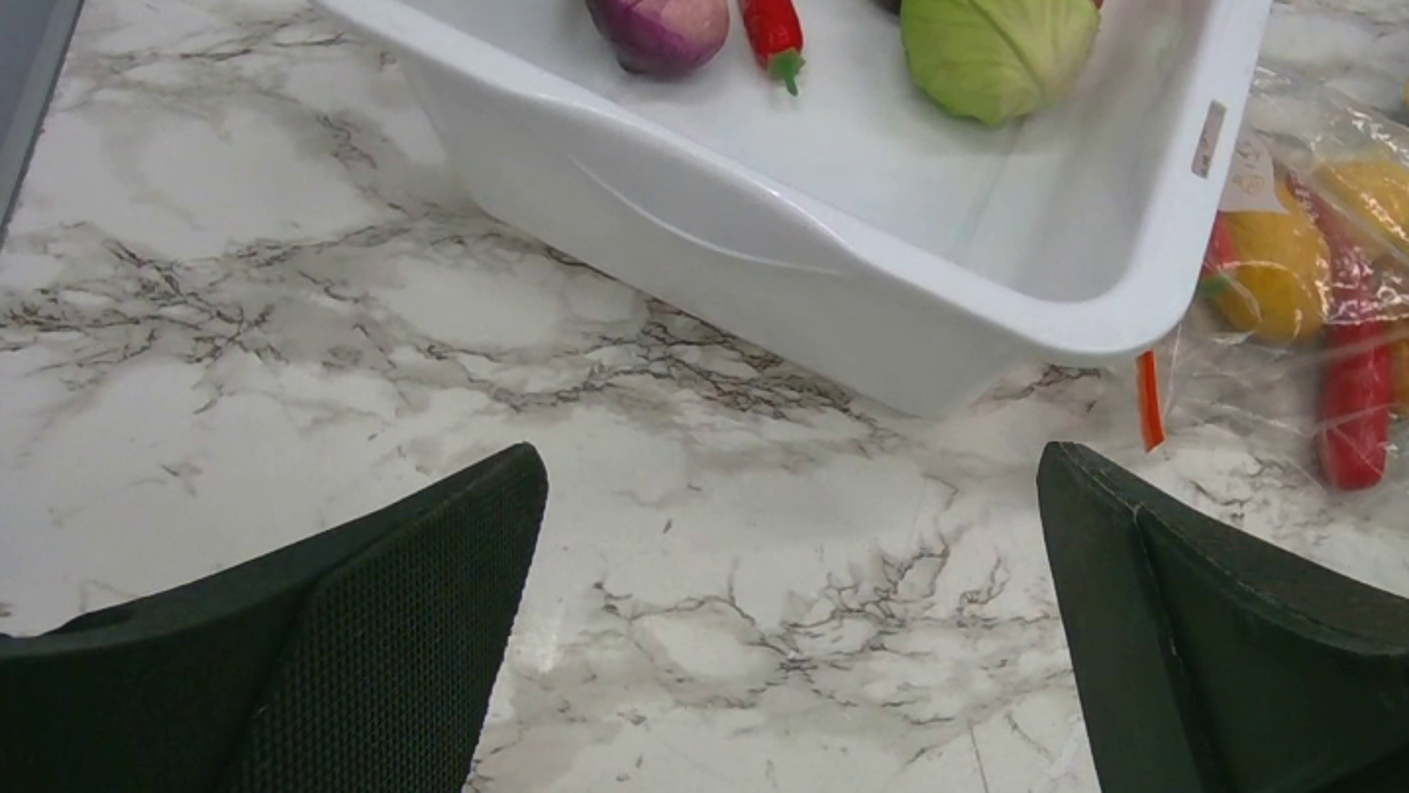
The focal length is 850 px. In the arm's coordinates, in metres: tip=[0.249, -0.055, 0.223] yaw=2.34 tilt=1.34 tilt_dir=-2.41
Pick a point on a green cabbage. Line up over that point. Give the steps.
Green cabbage: pixel (999, 16)
Where the gripper would land: (727, 642)
Error right in the picture ≈ 0.112 m
Error up in the picture ≈ 0.273 m
Picture right, in the arm's axes = (cos(yaw), sin(yaw)) = (cos(2.34), sin(2.34)) = (-0.696, 0.718)
Picture up, in the arm's axes = (-sin(yaw), cos(yaw)) = (-0.718, -0.696)
Move = error right · picture right + error up · picture up = 0.112 · (-0.696, 0.718) + 0.273 · (-0.718, -0.696) = (-0.274, -0.110) m
New position = tip + move = (0.249, -0.055) + (-0.274, -0.110) = (-0.025, -0.165) m
Length of the move = √((-0.274)² + (-0.110)²) = 0.295 m
Lined up before the move (within 0.02 m)? 0.295 ≥ 0.02, so no
